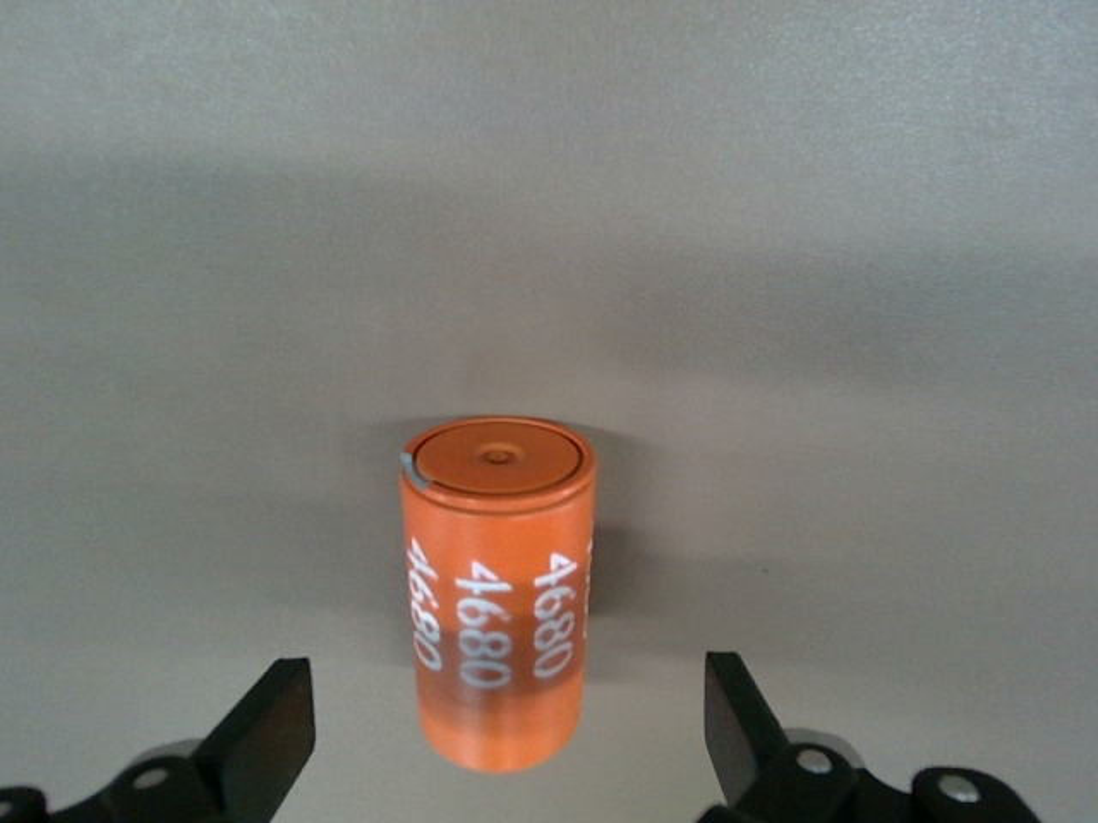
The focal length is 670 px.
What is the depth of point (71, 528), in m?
0.187
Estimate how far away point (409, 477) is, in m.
0.145
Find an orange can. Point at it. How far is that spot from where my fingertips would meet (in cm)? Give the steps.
Where the fingertips would meet: pixel (512, 670), depth ≈ 16.4 cm
Orange can: pixel (498, 489), depth ≈ 14.3 cm
Forward = object depth - fingertip depth = 14.3 - 16.4 = -2.1 cm
Right of the fingertips ≈ -0.2 cm
Down from the fingertips ≈ -4.7 cm
Distance = √(forward² + right² + down²) = √((-2.1)² + (-0.2)² + (-4.7)²) = 5.2 cm
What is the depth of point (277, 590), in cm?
19.5
